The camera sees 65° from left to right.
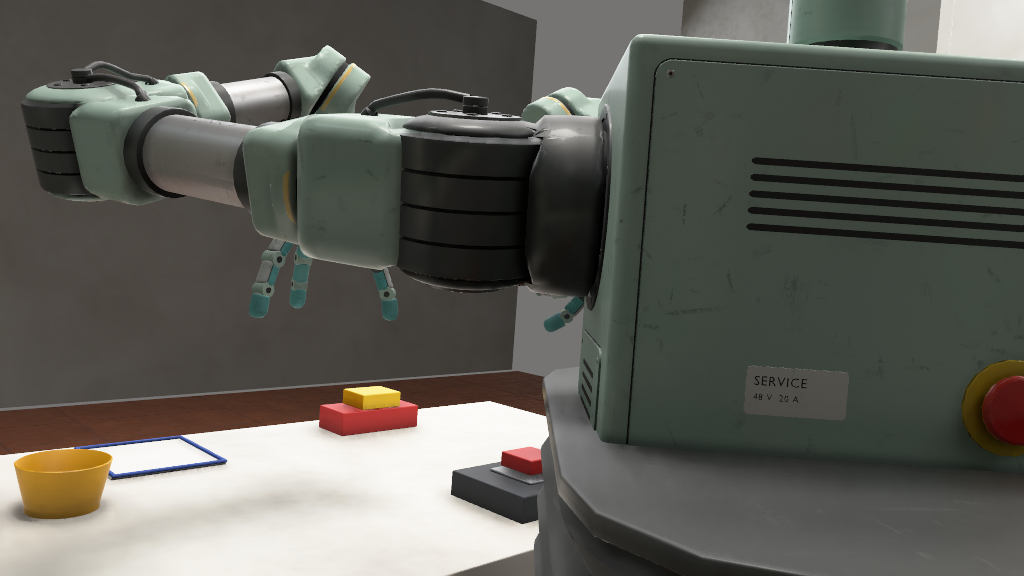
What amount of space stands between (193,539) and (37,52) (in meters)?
4.41

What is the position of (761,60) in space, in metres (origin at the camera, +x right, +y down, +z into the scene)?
(0.121, -0.110, 0.389)

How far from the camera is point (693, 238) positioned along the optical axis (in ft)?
1.29

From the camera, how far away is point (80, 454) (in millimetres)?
878

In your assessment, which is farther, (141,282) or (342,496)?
(141,282)

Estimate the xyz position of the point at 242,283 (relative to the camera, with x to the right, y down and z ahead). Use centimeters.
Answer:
(-174.2, -2.9, 519.4)

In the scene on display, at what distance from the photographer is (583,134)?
462mm

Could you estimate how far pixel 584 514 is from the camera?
11.85 inches

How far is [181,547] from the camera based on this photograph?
757 mm

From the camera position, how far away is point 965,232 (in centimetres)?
39.0

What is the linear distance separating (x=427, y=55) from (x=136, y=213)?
2.46m

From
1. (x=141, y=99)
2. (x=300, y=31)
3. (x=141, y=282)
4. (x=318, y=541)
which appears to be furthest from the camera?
(x=300, y=31)

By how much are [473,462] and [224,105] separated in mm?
600

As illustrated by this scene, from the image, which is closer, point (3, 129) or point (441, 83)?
point (3, 129)

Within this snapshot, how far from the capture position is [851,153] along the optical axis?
0.39 meters

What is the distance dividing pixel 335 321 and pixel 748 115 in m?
5.50

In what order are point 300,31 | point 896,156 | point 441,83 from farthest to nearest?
1. point 441,83
2. point 300,31
3. point 896,156

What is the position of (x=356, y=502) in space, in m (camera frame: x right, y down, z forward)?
(-0.178, 0.246, 0.922)

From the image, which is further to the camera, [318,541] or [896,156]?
[318,541]

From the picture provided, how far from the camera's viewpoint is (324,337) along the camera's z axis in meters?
5.65

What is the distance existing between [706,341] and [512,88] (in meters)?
6.54

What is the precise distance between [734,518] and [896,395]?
0.15 metres

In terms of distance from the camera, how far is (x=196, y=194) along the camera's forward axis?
0.59 m
